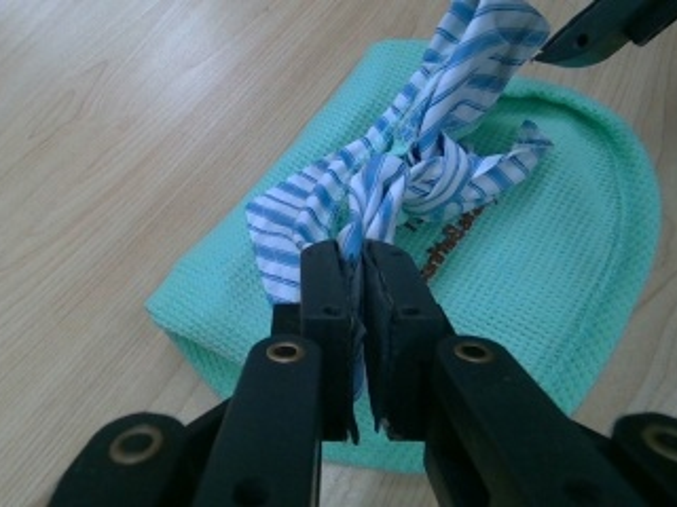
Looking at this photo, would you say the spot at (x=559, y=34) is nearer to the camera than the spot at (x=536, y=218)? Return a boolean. true
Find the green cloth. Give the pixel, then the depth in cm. (x=555, y=277), 17.5 cm
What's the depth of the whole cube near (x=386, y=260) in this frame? no whole cube in view
